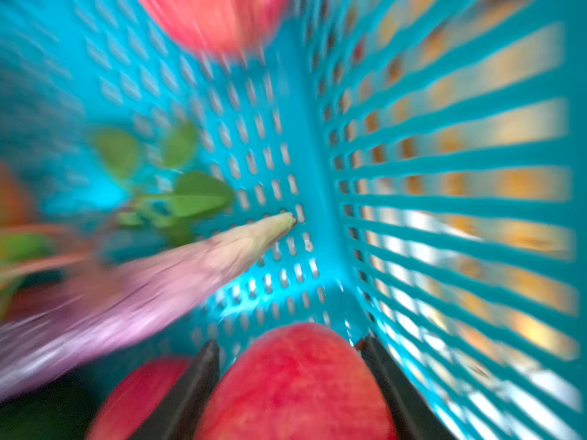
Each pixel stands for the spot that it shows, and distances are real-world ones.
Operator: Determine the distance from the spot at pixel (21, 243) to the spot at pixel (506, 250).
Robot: 158 mm.
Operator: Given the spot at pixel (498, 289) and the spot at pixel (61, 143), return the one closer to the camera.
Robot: The spot at pixel (498, 289).
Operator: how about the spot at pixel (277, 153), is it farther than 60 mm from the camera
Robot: Yes.
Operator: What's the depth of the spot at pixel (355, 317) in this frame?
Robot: 144 mm.
